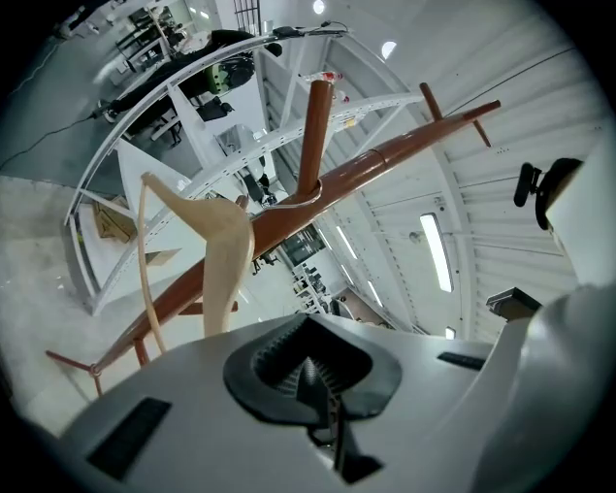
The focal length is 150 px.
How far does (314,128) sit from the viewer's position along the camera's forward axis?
10.9 centimetres

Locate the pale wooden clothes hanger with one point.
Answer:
[225,262]

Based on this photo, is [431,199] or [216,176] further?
[431,199]

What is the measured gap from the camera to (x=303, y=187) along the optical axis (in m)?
0.140

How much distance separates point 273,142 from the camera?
35.2cm

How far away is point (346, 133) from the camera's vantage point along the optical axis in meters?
0.917

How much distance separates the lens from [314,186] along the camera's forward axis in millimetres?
142

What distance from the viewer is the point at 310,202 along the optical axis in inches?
5.60

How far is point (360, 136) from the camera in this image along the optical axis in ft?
2.721

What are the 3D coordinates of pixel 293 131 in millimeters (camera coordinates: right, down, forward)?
(-42, -327, 353)

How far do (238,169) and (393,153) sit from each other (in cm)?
40.2

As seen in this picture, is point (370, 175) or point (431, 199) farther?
point (431, 199)

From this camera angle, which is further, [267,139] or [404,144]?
[267,139]

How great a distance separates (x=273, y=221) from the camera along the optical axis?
141 mm

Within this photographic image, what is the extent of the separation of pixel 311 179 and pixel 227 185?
17.73 inches

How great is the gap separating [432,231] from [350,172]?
6.136 feet

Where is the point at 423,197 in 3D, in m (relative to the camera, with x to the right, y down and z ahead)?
(1.552, -0.661, 1.621)

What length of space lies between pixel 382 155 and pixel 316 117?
0.287ft
